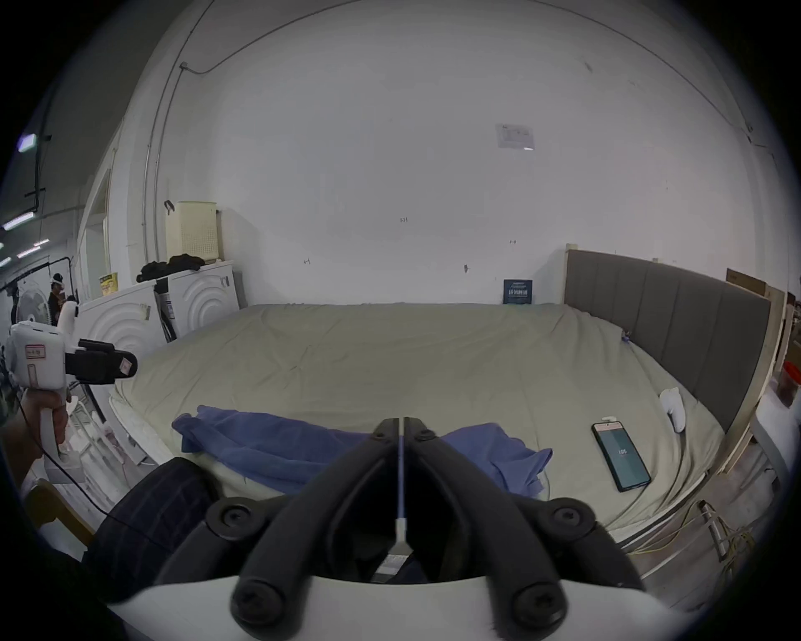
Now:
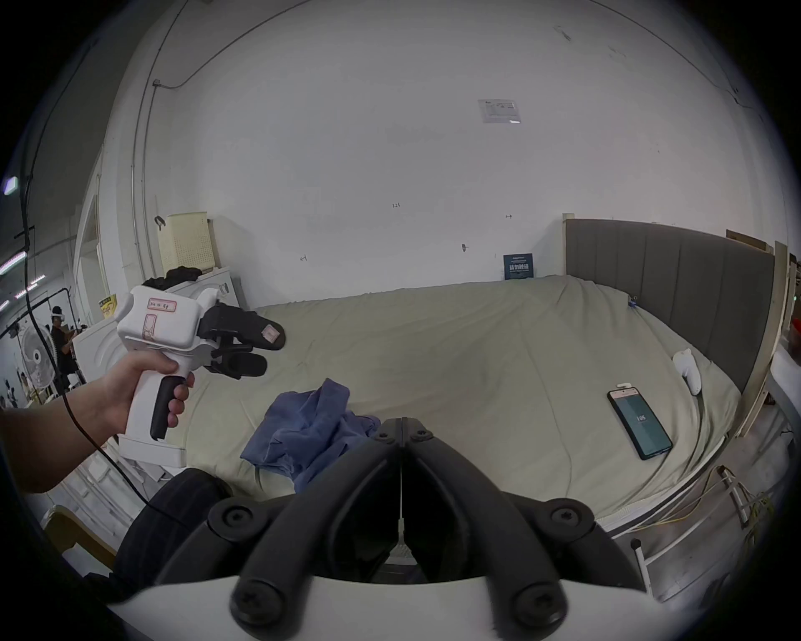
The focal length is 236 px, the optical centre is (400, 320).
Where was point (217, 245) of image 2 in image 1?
[223, 237]
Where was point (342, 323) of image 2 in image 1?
[339, 331]
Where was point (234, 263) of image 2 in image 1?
[237, 257]
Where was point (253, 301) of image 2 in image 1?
[252, 298]
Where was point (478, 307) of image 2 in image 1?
[474, 329]
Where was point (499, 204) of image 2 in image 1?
[505, 228]
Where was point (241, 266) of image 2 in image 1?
[244, 261]
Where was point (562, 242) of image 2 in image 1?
[562, 271]
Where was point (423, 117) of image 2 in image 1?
[439, 136]
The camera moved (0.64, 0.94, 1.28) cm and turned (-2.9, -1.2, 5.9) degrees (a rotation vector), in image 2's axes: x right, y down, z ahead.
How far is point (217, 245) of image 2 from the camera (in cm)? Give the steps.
Match in image 1: (223, 237)
Lens distortion: too large to triangulate
Estimated depth ≈ 147.8 cm
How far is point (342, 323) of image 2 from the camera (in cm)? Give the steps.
Match in image 1: (339, 331)
Lens distortion: small
Without the rotation = (339, 331) rotated by (2.9, 1.2, -5.9) degrees = (345, 325)
Shift in x = 345 − 342 = 3 px, too small to triangulate
Estimated depth ≈ 89.4 cm
